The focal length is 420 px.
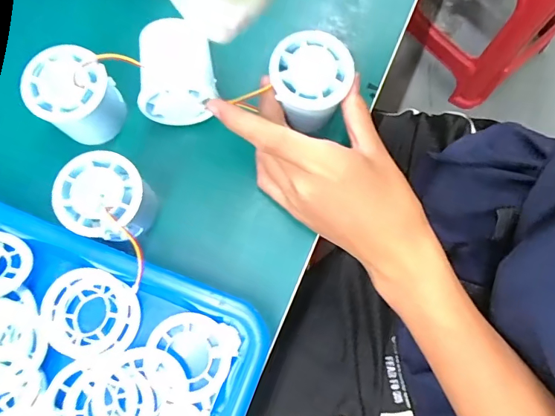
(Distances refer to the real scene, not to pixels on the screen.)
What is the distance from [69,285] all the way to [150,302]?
57 millimetres

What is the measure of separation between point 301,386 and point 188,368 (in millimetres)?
225

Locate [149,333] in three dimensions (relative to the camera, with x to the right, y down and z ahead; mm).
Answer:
(-89, 88, 291)

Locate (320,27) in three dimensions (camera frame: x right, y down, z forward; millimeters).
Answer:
(36, -154, 355)

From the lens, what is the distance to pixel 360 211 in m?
0.272

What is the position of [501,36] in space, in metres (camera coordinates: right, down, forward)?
(0.504, -0.387, 0.935)

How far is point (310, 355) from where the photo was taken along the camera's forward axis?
47.2 centimetres

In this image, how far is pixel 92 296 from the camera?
0.964ft

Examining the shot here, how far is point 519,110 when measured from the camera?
1.263m

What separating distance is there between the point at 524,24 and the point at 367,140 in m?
0.856

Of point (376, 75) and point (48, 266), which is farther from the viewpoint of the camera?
point (376, 75)

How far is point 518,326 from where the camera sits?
0.308 m

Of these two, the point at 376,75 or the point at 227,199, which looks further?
the point at 376,75

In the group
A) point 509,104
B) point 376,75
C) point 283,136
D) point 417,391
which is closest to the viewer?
point 283,136

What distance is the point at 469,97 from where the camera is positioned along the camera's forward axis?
3.572ft

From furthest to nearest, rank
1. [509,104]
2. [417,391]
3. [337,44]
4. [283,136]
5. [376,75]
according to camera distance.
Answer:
[509,104] > [417,391] > [376,75] > [337,44] > [283,136]

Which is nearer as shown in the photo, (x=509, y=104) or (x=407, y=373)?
(x=407, y=373)

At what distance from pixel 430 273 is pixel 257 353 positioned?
12.8 cm

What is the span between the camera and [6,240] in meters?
0.297

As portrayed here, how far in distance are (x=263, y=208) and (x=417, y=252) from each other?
0.113 metres

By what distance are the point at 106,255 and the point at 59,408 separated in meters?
0.103

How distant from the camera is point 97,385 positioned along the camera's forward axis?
10.91 inches

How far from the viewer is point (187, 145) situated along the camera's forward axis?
328 millimetres
